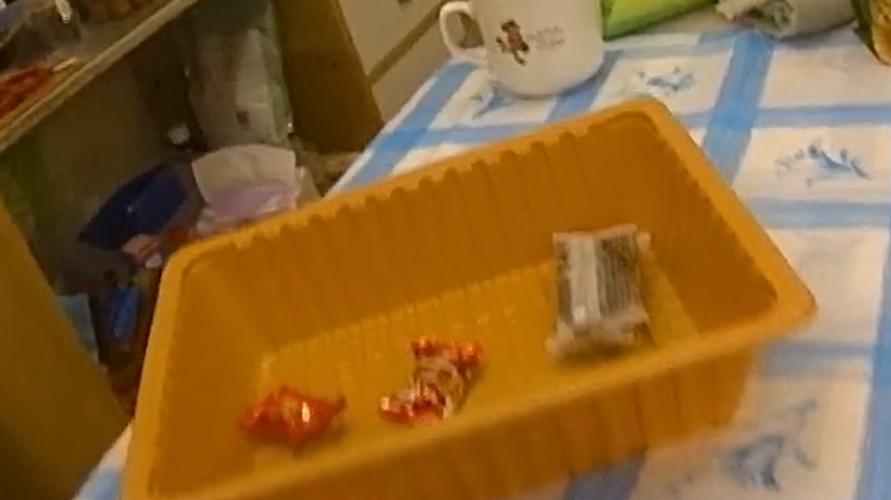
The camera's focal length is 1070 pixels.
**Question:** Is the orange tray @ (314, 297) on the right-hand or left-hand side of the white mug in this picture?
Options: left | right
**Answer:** left

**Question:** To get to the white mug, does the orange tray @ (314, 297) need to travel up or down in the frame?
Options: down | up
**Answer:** up

